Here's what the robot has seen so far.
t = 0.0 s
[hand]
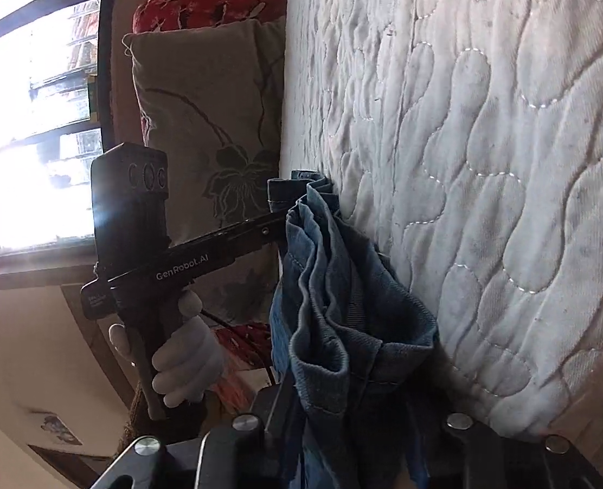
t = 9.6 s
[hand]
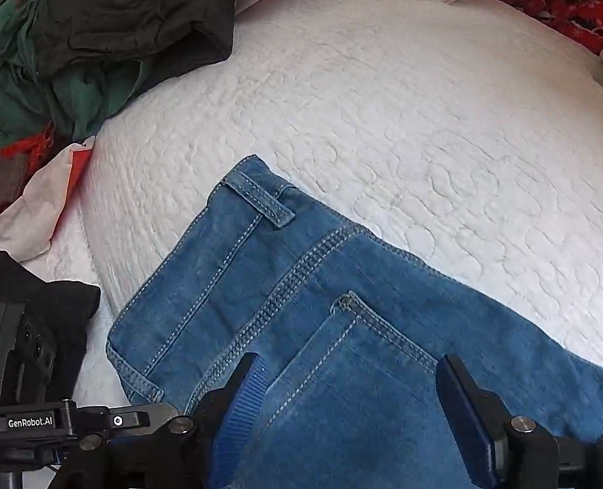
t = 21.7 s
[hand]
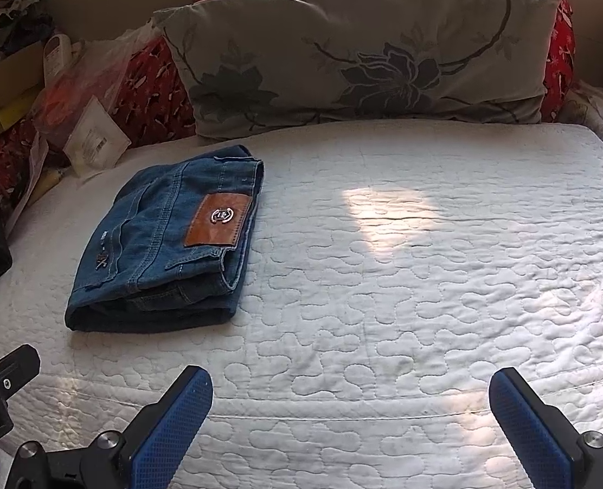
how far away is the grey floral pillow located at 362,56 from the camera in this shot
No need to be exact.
45cm from the camera.
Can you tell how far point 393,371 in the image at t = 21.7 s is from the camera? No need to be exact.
The camera is 23cm from point 393,371 in the image at t = 21.7 s.
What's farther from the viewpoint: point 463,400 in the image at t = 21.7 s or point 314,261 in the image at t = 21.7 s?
I think point 314,261 in the image at t = 21.7 s.
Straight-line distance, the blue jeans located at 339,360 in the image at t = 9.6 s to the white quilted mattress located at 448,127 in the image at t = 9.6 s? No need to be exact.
I get 19cm.
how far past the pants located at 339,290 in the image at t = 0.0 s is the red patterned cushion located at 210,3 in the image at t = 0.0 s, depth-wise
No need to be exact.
It's 37cm farther away.
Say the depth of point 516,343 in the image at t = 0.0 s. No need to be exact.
Somewhere near 6cm.
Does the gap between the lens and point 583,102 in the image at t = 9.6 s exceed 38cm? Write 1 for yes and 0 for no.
0
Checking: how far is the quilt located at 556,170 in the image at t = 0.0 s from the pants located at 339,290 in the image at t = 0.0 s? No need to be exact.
About 8cm, straight-line.
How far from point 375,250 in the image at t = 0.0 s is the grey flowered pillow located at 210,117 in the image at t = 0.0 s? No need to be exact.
Around 47cm, point to point.
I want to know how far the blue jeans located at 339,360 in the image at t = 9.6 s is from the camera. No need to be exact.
The depth is 17cm.
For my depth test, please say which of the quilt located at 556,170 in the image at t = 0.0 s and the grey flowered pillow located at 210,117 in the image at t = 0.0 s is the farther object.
That's the grey flowered pillow.
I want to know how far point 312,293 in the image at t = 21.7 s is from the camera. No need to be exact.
Its depth is about 29cm.
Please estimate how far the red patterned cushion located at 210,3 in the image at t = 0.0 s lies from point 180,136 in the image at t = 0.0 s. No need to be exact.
27cm or so.
